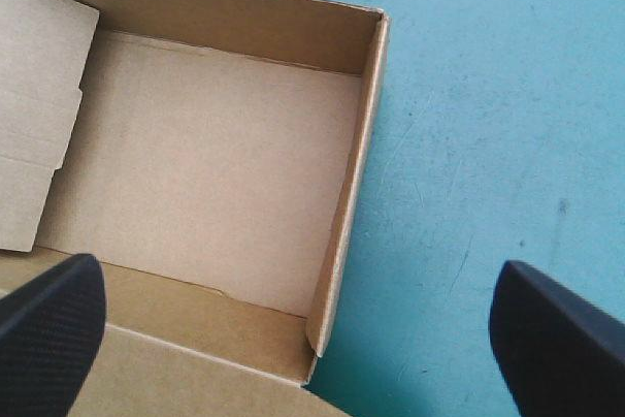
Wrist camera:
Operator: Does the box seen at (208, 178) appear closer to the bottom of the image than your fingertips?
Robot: No.
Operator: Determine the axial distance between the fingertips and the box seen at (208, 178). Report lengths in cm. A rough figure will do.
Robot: Estimated 25 centimetres.
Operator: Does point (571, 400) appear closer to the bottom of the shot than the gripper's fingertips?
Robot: Yes.
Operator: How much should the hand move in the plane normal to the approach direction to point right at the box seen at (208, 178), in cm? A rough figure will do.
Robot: The gripper should go 7 centimetres to the left and 8 centimetres down.
